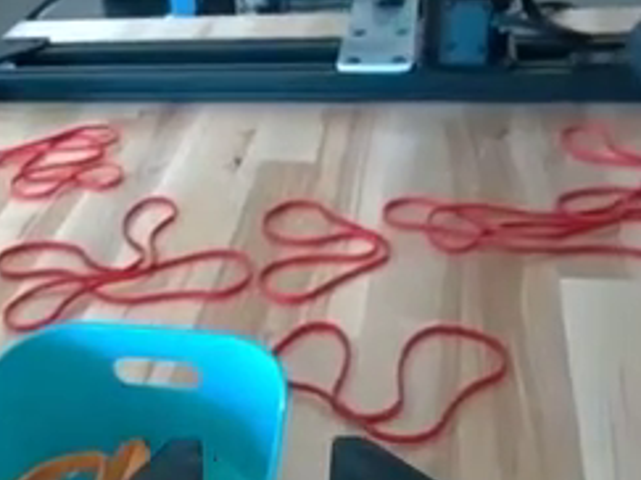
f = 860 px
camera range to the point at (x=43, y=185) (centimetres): 52.0
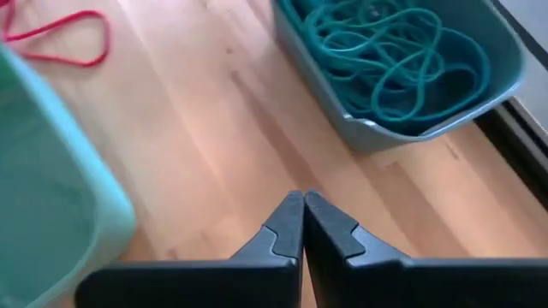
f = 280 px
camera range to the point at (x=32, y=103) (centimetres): 18.1
